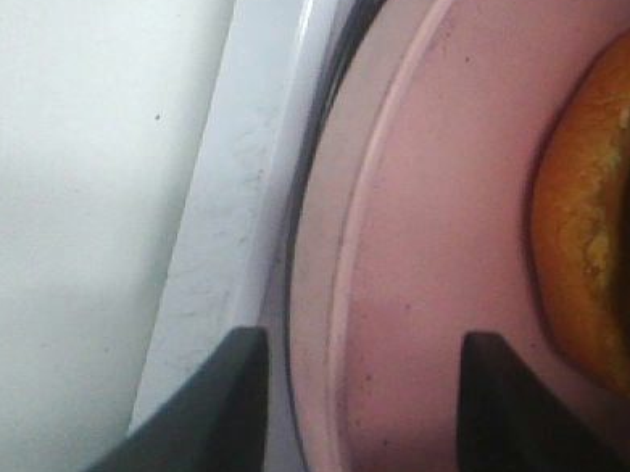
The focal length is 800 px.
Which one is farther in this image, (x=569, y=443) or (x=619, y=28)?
(x=619, y=28)

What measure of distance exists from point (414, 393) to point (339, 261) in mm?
62

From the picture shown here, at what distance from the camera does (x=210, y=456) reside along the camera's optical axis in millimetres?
105

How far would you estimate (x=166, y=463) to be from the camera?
8.9 cm

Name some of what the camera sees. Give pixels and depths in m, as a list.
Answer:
- round pink plate (471, 111): 0.175 m

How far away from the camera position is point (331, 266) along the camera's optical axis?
13.2 cm

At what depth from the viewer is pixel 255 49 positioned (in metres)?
0.16

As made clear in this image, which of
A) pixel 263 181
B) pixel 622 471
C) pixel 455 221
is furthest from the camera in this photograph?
pixel 455 221

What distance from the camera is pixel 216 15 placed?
0.659 ft

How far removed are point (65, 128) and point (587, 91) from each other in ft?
0.39

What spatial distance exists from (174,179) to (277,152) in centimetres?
5.7

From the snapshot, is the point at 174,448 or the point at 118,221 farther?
the point at 118,221

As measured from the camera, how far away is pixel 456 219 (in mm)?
180

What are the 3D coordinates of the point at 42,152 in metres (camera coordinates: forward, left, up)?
(0.186, 0.061, 0.019)

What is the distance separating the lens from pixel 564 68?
0.602 feet

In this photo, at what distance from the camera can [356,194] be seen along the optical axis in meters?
0.13

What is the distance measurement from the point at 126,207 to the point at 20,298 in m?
0.03

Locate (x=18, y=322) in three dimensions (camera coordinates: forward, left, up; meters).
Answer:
(0.192, 0.067, -0.019)
